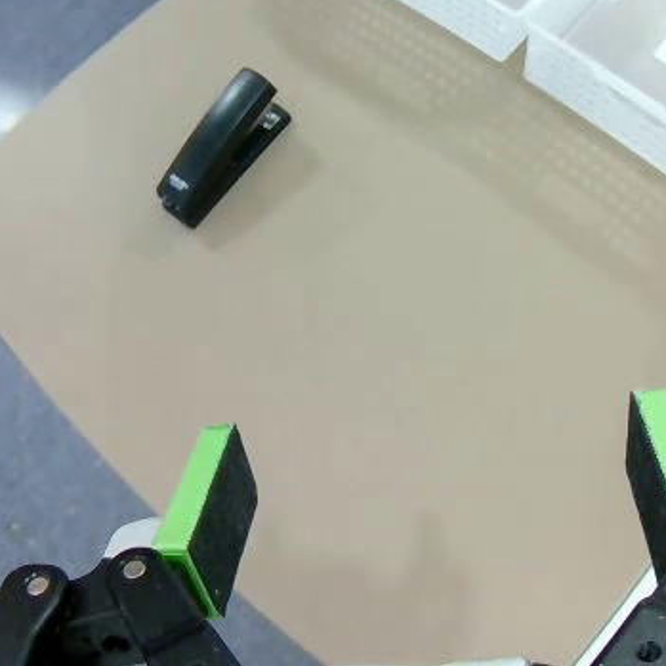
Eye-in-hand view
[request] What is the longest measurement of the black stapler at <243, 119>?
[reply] I'd say 11.6 cm.
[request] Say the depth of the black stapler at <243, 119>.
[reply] Around 48.5 cm.
